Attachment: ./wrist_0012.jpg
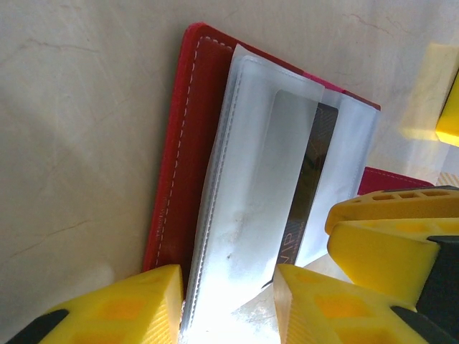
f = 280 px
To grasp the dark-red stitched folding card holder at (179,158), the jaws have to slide left.
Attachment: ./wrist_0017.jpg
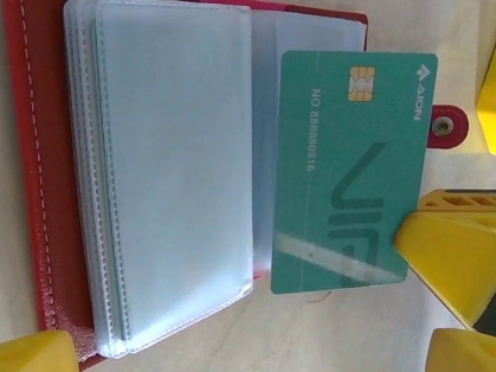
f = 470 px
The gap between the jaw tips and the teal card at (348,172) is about 3 in.
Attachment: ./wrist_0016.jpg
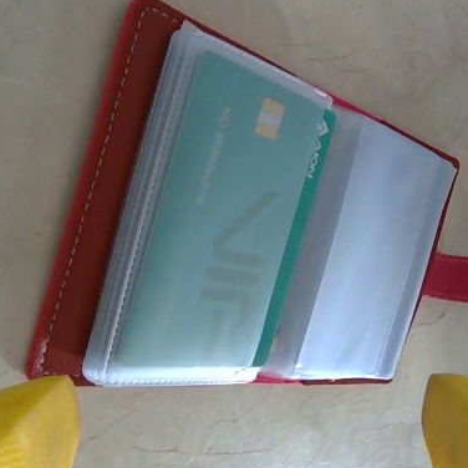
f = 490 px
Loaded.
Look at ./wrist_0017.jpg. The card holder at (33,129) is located 3 in from the end effector's fingertips.
